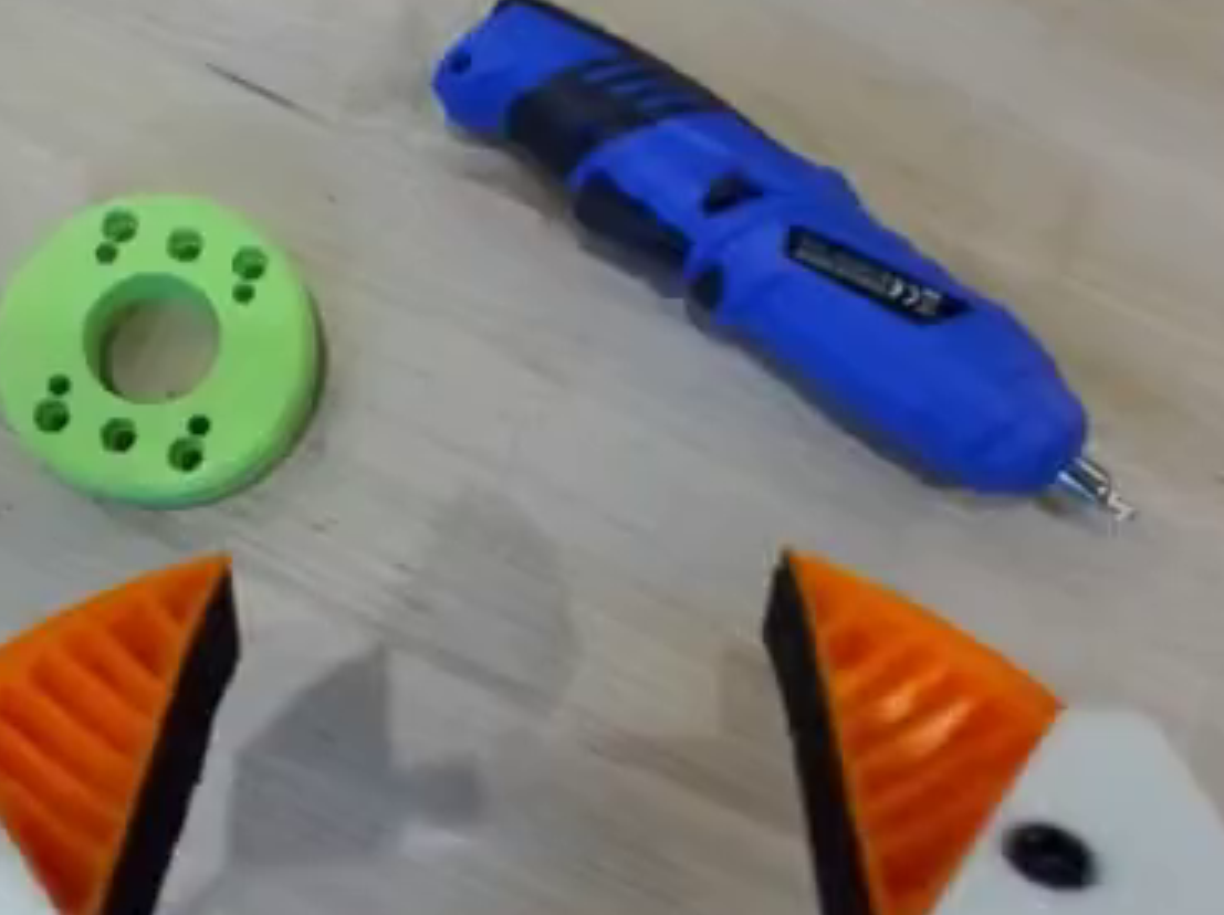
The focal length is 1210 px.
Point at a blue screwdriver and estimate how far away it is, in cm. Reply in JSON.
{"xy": [761, 233], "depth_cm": 32.5}
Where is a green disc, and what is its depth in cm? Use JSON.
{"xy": [154, 349], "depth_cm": 35.2}
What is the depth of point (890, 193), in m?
0.371
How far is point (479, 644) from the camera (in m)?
0.343
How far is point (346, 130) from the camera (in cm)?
37.0
